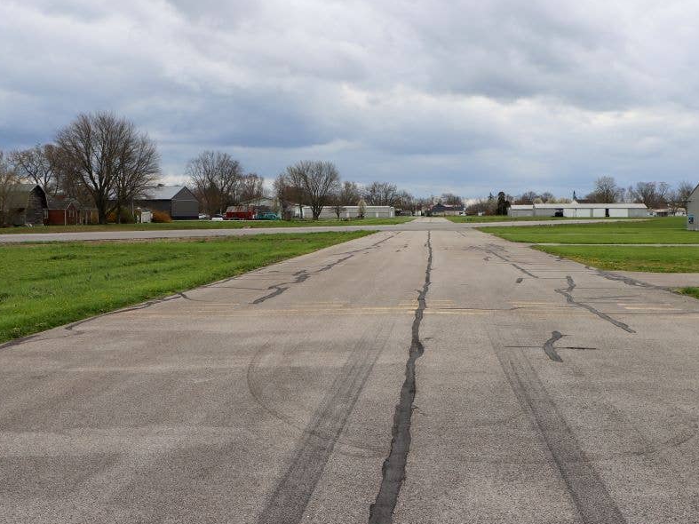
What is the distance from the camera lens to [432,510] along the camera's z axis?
152 inches

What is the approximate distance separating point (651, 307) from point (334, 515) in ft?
32.8

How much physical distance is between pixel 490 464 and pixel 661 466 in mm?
1152

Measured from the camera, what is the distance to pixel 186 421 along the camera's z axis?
5708mm

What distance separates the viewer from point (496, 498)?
3971 mm

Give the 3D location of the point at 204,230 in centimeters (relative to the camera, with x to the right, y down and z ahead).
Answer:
(-1284, -284, 6015)

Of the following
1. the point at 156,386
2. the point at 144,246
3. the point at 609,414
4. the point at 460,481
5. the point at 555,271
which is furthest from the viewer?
the point at 144,246

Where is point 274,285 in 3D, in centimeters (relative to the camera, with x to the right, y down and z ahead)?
(-181, 57, 1641)

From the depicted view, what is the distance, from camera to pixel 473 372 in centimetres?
715

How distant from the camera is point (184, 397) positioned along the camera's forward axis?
6458mm

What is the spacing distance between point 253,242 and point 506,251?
15664 mm

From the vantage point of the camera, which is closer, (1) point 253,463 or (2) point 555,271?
(1) point 253,463

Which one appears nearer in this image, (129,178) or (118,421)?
(118,421)

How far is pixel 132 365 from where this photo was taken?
26.1 feet

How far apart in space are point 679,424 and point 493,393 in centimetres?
165

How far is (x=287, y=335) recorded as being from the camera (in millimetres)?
9618

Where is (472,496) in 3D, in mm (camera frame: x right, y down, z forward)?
(753, 1419, 4026)

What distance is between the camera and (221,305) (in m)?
13.0

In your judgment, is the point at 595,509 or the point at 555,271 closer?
the point at 595,509

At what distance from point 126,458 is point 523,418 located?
3084 mm

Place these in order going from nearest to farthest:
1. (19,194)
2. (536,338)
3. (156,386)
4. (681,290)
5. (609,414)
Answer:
1. (609,414)
2. (156,386)
3. (536,338)
4. (681,290)
5. (19,194)

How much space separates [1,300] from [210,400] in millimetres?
9863

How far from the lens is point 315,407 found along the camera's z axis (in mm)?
5982
